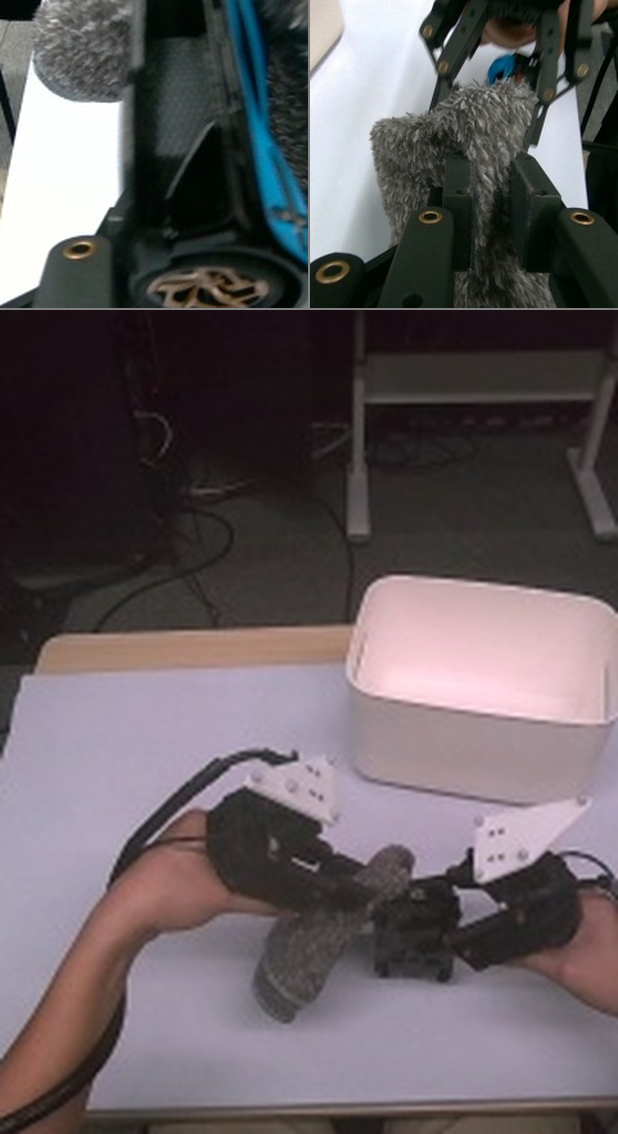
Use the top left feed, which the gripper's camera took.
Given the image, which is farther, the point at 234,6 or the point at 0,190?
the point at 0,190

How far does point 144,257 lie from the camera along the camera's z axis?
68mm

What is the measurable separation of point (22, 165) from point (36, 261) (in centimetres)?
6.5

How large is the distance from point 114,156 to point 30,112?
74 millimetres

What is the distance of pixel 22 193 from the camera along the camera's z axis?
0.748 feet

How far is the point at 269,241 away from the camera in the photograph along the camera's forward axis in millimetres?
63

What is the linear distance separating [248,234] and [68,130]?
0.673 ft

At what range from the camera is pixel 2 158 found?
1168mm

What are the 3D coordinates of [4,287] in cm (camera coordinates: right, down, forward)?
(-7.0, 6.4, 19.3)

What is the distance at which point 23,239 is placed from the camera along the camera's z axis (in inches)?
8.22

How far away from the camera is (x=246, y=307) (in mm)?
73

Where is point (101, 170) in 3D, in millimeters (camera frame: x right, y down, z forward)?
(-29, 10, 230)

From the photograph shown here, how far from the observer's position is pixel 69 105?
0.885ft

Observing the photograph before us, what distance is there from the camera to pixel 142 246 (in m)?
0.069

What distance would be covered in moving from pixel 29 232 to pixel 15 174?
43 millimetres

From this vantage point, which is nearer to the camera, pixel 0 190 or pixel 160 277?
pixel 160 277

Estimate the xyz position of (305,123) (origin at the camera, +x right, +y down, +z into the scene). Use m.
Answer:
(0.036, -0.007, 0.087)

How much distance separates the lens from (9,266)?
200 millimetres

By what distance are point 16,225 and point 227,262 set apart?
17.3 centimetres

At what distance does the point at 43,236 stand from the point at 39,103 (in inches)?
4.09
